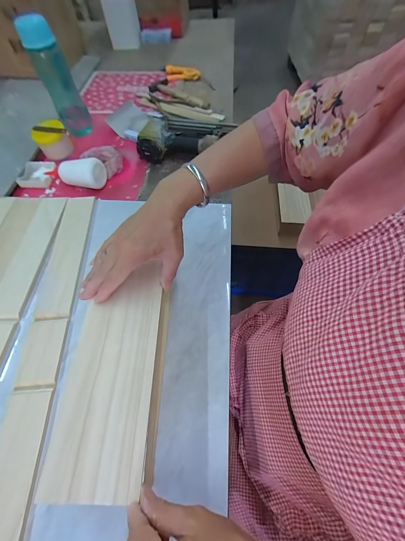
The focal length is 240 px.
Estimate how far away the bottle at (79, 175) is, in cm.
55.3
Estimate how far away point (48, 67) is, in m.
0.555
